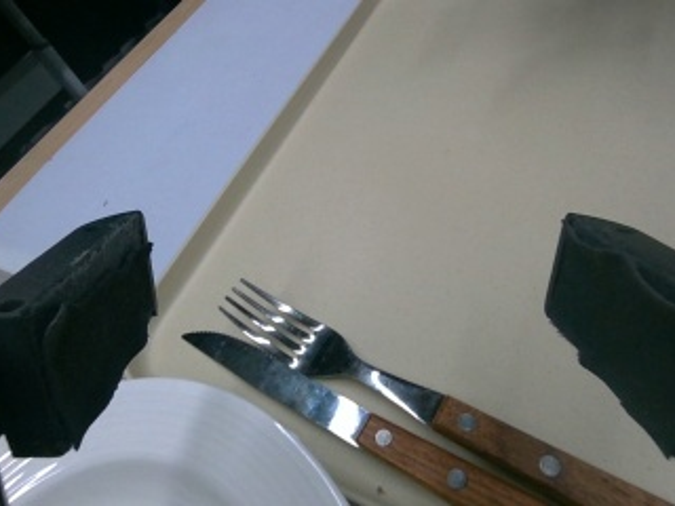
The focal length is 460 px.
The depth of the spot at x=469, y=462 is 15 cm.
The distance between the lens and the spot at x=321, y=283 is 22 cm.
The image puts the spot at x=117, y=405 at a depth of 18 cm.
